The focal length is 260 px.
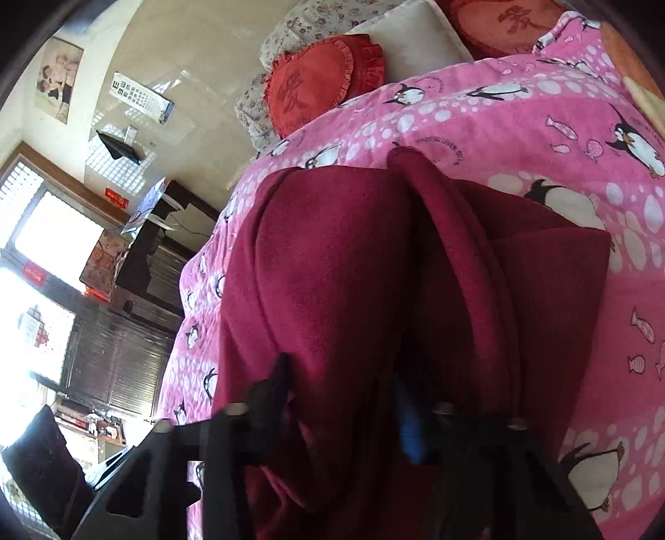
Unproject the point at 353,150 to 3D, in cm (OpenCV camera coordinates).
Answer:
(1.8, -14.0, 21.9)

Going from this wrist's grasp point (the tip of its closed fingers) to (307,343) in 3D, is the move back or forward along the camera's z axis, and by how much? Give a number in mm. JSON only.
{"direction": "back", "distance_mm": 35}

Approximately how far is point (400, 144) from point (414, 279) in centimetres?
13.5

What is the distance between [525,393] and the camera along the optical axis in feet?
0.239

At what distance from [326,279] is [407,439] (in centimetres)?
6.5

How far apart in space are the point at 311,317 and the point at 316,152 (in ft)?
0.825

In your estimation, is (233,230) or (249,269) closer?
(249,269)

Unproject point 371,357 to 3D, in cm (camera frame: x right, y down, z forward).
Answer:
(1.4, 2.4, 9.6)

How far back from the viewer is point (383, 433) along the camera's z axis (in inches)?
3.79

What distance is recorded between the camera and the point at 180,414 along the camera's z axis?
0.328 metres

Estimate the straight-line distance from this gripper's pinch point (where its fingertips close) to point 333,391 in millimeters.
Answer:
39

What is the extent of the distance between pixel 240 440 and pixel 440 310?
88 millimetres

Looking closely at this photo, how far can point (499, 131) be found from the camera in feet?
0.389

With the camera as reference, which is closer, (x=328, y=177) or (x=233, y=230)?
(x=328, y=177)

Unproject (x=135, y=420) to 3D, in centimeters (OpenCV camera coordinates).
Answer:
(-178.0, 112.2, 156.6)

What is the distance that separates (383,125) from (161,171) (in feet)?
6.051

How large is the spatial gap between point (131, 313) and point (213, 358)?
1993 millimetres

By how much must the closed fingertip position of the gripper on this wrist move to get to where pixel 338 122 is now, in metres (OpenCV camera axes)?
(0.004, -0.255, 0.142)

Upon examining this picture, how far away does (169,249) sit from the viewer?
207.0 centimetres

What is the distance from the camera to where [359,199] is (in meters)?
0.104

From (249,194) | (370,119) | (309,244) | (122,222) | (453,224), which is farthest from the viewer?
(122,222)

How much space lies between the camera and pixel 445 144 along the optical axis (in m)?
0.148

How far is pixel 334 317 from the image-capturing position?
0.093 metres

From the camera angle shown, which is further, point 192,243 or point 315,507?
point 192,243

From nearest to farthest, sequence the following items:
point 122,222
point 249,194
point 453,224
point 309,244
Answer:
point 453,224, point 309,244, point 249,194, point 122,222

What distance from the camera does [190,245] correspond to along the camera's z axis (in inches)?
84.36

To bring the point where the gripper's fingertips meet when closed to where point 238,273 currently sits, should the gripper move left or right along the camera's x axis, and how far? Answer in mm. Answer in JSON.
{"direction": "left", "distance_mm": 54}
